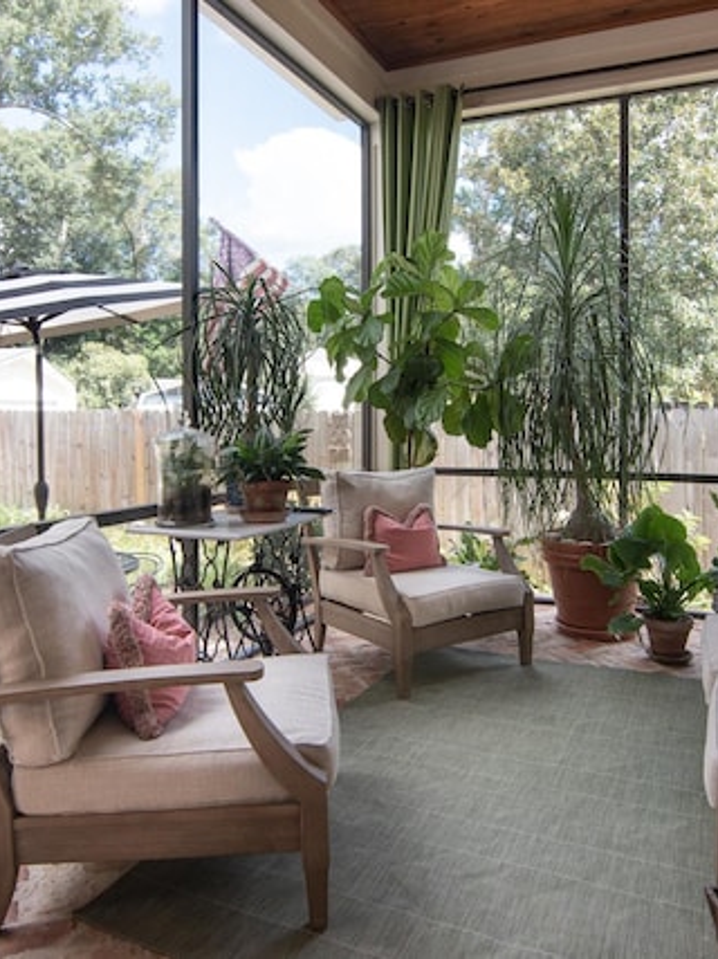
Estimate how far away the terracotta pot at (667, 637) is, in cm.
383.0
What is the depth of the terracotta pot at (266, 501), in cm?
324.0
